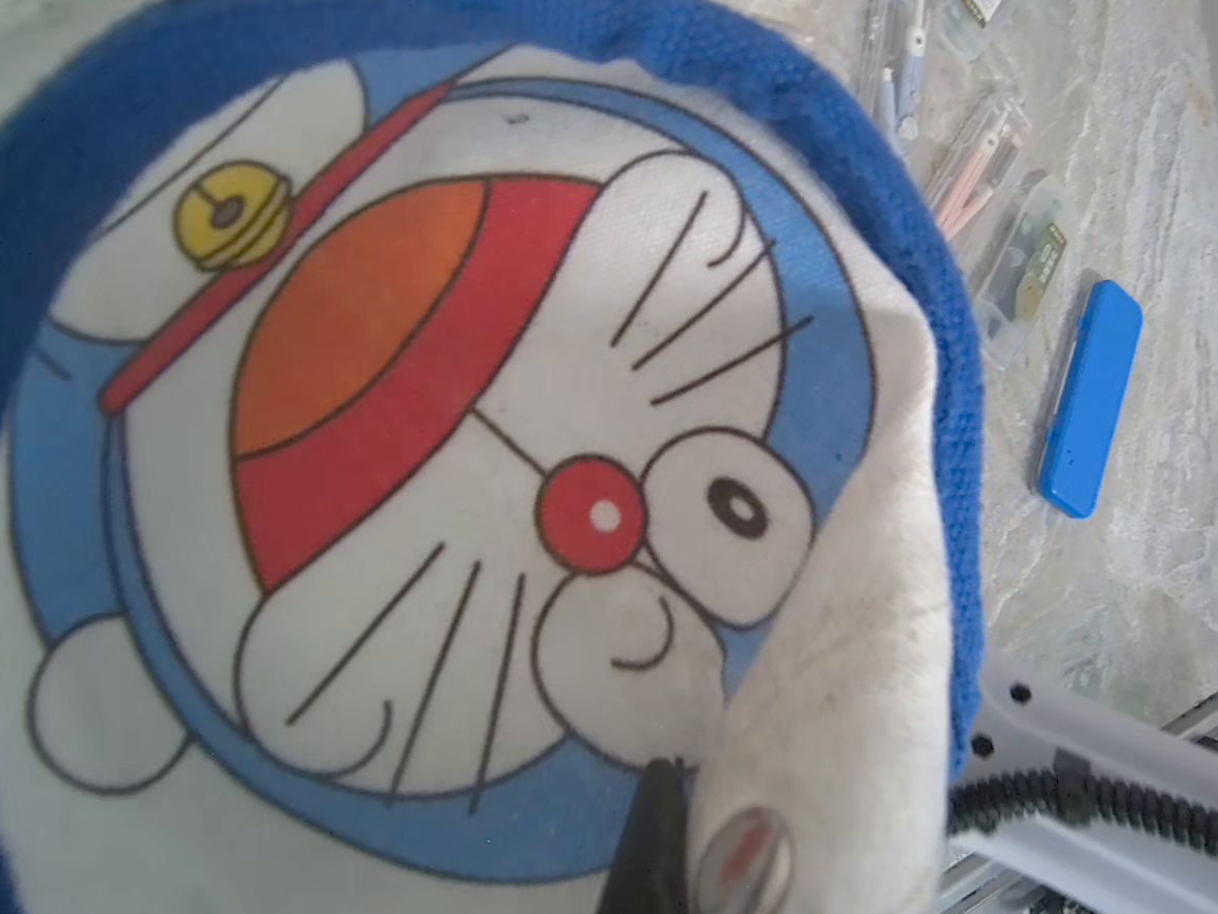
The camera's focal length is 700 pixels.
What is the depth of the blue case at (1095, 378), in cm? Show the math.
Actual size ≈ 15.7 cm
Edges: (1062, 510), (1119, 286)
Apparent size = √((1119 − 1062)² + (510 − 286)²) = 231 px
Distance from the camera = focal length × actual size ÷ apparent size = 700 × 15.7 ÷ 231 = 47.6 cm
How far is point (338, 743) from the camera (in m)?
0.126
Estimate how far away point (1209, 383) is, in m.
0.560
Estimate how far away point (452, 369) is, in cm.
13.7
